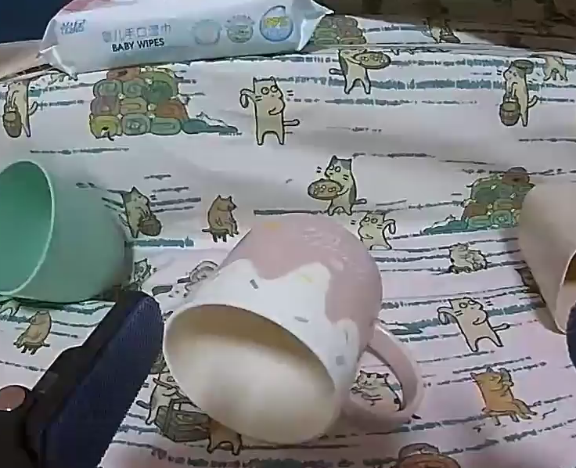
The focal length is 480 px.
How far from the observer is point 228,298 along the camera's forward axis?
18.4cm

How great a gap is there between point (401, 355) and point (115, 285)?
211 mm

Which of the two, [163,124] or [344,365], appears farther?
[163,124]

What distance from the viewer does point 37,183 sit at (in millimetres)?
306

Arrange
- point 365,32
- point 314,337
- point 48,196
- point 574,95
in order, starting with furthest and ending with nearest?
point 365,32, point 574,95, point 48,196, point 314,337

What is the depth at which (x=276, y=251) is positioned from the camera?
0.214m

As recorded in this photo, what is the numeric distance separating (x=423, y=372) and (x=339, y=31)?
309mm

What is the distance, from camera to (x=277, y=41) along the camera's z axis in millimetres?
324

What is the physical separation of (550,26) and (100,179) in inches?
18.75

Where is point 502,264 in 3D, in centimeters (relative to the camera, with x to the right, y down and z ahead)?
(16.0, 2.7, 33.9)

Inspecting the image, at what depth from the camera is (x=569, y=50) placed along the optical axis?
1.259 ft

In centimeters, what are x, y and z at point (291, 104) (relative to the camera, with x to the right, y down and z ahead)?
(0.2, -9.2, 33.7)

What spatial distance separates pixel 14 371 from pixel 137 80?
0.714 ft

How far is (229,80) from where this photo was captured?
33.1 cm

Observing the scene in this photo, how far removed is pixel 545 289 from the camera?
269mm

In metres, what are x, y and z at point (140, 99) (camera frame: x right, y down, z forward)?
(-0.110, -0.093, 0.330)

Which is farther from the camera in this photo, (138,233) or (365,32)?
(365,32)

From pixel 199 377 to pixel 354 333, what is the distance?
7.7 cm

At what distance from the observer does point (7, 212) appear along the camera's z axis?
31.1 centimetres

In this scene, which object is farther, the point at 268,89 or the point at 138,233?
the point at 138,233

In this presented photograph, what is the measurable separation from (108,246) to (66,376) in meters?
0.267

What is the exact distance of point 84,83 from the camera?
1.063ft

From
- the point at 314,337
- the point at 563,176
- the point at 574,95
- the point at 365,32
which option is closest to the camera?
the point at 314,337
